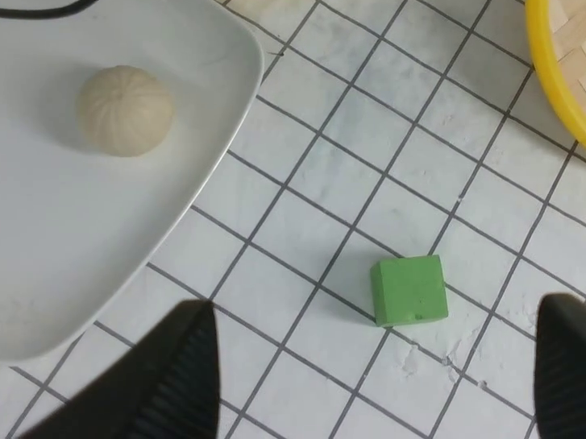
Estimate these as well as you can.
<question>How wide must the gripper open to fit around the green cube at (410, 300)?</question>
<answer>I'd put it at 4.0 centimeters.</answer>
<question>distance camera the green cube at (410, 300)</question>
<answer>Roughly 39.1 centimeters.</answer>
